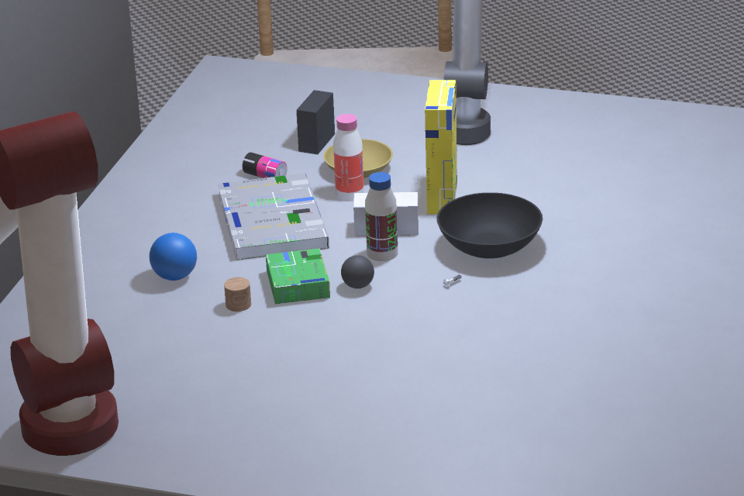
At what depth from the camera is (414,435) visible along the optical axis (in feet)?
8.494

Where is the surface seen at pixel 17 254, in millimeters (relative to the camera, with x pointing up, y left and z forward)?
(-10, 552, 3253)

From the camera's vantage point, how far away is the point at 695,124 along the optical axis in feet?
10.775

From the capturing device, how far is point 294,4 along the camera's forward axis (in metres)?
5.805

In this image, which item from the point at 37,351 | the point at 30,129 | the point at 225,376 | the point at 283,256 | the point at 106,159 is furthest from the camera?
the point at 106,159

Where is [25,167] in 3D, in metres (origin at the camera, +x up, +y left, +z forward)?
(0.090, 0.389, 2.350)

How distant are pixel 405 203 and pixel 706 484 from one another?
0.710 metres

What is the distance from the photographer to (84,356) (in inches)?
100.03

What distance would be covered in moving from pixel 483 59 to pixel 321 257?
262.4 centimetres

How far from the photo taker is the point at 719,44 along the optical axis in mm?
5493

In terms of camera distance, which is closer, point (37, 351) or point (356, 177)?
point (37, 351)

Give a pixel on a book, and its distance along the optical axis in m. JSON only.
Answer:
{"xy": [272, 216], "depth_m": 3.033}

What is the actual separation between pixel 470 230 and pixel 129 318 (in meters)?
0.513

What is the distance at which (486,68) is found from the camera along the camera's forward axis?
3.218 metres

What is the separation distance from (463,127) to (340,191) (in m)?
0.250

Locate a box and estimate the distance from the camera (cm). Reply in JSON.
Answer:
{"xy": [315, 122], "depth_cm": 320.8}

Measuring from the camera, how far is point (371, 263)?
2882 millimetres

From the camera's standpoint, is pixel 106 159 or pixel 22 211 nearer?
pixel 22 211

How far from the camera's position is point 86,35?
3.411 meters
